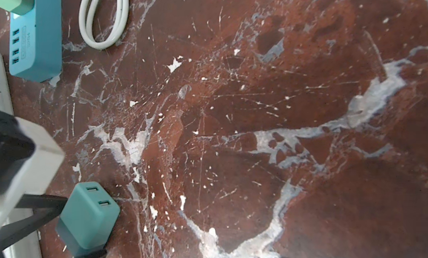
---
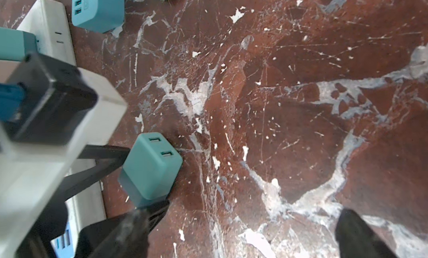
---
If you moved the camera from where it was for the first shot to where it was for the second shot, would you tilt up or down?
Down.
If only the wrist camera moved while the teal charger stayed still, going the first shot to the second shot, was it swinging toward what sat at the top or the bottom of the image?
The bottom.
